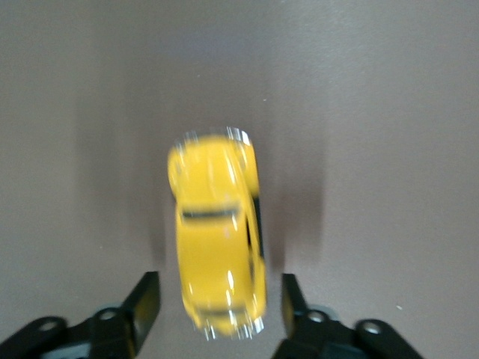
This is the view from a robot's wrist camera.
Point to the car.
Answer: (218, 247)
